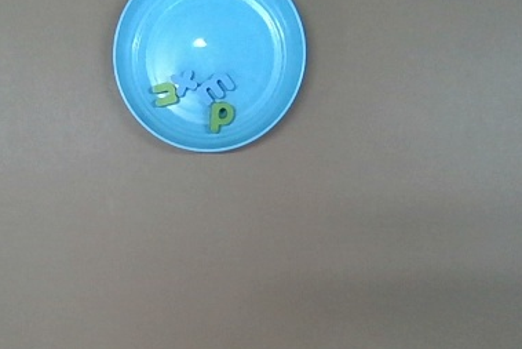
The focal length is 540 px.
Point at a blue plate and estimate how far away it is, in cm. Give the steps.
Position in the image: (208, 47)
Edges: (113, 53), (305, 53)
Apparent size = 305 - 113 = 192 px
Physical size ≈ 19.8 cm
Depth = focal length · physical size / apparent size = 540 · 19.8 / 192 = 55.7 cm
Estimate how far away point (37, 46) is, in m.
0.585
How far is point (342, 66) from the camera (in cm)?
56.9
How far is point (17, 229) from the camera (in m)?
0.611
